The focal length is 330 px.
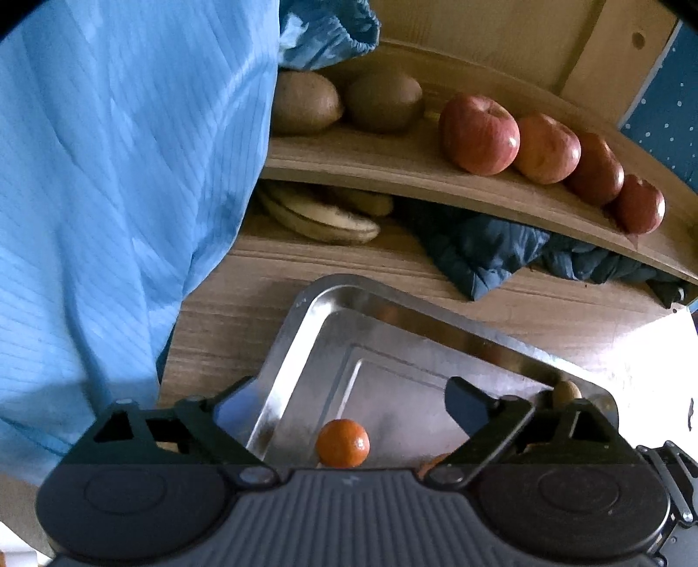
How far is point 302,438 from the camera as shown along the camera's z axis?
0.181 meters

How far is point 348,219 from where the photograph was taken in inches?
9.50

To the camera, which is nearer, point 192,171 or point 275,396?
point 192,171

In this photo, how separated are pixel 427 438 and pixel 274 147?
22.5 cm

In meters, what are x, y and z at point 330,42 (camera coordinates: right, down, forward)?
(-0.013, -0.173, 0.167)

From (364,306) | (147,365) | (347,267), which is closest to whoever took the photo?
(147,365)

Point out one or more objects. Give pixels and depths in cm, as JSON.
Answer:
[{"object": "metal tray", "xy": [306, 332], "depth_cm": 20.8}, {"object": "small orange fruit", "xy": [342, 442], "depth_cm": 16.3}]

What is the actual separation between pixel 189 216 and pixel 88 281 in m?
0.070

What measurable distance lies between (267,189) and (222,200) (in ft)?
0.171

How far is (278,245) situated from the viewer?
0.250 metres

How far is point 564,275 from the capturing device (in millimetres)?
281

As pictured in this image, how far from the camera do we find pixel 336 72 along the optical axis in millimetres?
205

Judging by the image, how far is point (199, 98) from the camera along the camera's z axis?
126 millimetres

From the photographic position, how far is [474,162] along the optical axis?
0.207m

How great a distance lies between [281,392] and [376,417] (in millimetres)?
61

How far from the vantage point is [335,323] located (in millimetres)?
221

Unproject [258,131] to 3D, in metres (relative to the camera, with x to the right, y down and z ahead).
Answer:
(-0.057, -0.105, 0.178)
